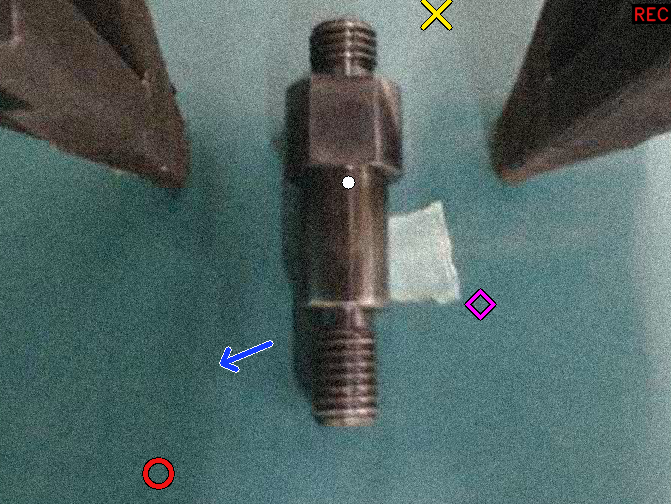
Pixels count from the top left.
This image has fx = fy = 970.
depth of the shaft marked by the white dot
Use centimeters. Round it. ~15 centimeters.
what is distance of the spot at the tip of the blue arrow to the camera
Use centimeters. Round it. ~16 centimeters.
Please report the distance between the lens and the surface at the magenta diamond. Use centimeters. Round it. ~16 centimeters.
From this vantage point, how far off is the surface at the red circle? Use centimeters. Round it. ~15 centimeters.
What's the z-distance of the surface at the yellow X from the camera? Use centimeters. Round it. ~17 centimeters.
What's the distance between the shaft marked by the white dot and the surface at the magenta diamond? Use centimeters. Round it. ~3 centimeters.
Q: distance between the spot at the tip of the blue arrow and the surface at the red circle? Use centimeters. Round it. ~2 centimeters.
